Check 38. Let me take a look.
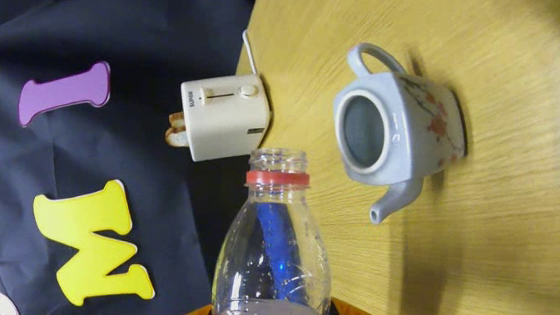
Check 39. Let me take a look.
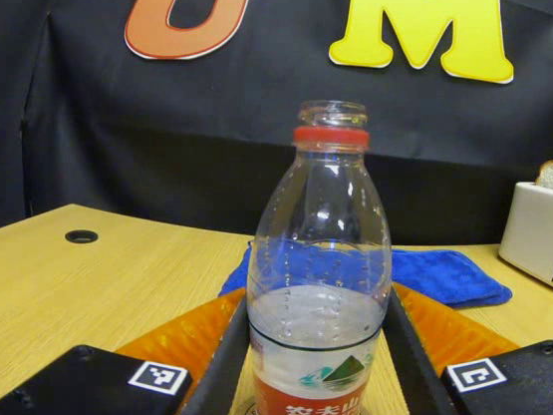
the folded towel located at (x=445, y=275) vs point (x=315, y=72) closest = the folded towel located at (x=445, y=275)
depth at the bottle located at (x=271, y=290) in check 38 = 90 millimeters
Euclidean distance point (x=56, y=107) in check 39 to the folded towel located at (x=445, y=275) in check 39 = 764 millimeters
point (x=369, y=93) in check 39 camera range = 413 millimeters
